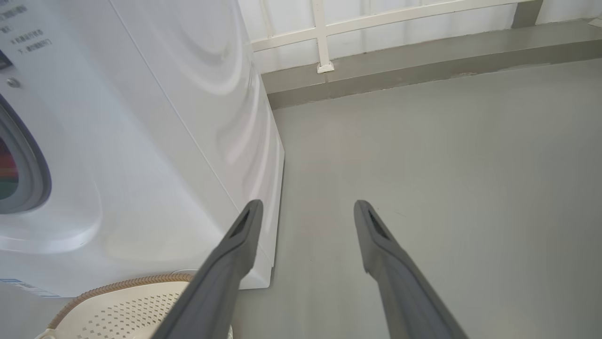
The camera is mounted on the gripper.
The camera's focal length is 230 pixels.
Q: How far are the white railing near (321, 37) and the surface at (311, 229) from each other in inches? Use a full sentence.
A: In the real scene, the white railing near (321, 37) and the surface at (311, 229) are separated by 33.6 in, point to point.
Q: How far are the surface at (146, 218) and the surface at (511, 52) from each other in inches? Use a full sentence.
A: In the real scene, the surface at (146, 218) and the surface at (511, 52) are separated by 52.2 in, point to point.
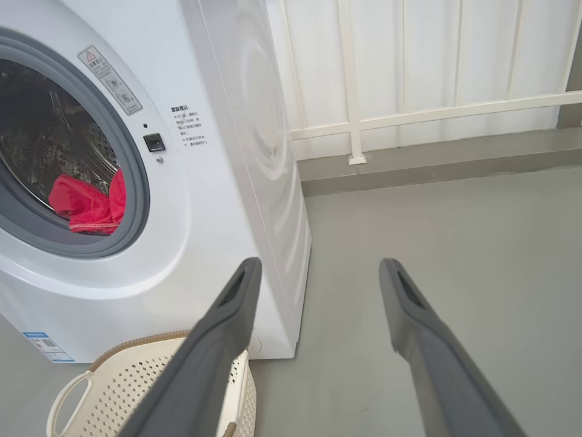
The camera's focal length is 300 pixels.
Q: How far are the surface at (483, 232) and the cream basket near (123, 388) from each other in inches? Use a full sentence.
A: In the real scene, the surface at (483, 232) and the cream basket near (123, 388) are separated by 39.6 in, point to point.
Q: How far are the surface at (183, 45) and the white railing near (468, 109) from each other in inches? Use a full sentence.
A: In the real scene, the surface at (183, 45) and the white railing near (468, 109) are separated by 49.5 in, point to point.
